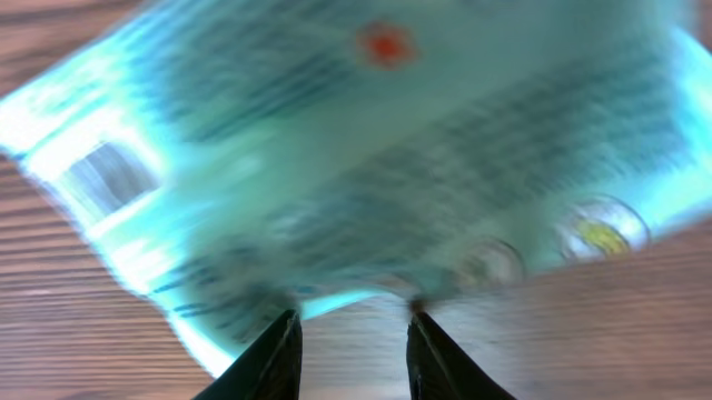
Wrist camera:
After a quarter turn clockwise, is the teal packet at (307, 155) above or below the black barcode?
below
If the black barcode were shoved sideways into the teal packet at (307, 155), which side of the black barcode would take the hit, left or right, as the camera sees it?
right
